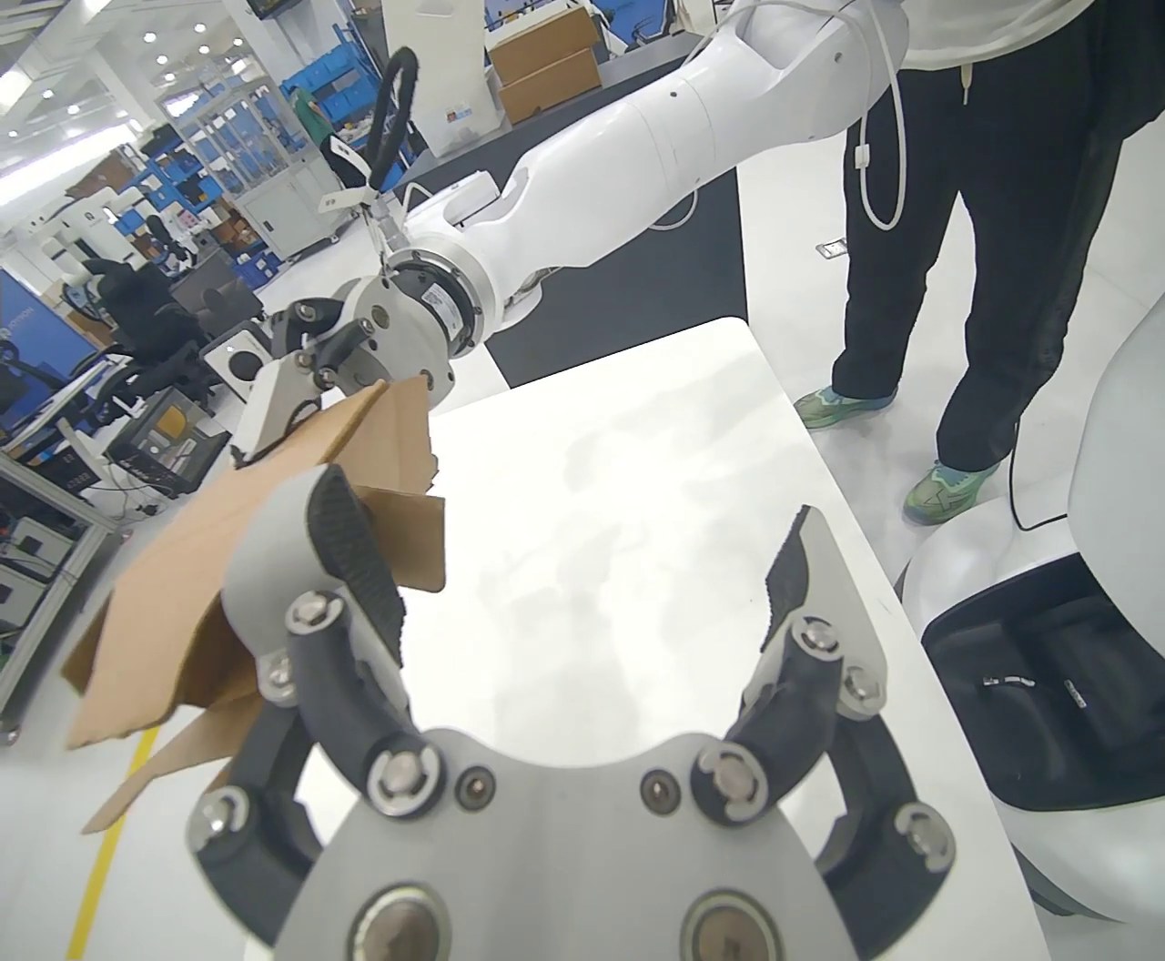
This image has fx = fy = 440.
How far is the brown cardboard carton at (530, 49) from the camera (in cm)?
85.9
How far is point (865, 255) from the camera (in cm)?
85.0
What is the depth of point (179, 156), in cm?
500.2
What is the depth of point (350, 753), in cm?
6.6
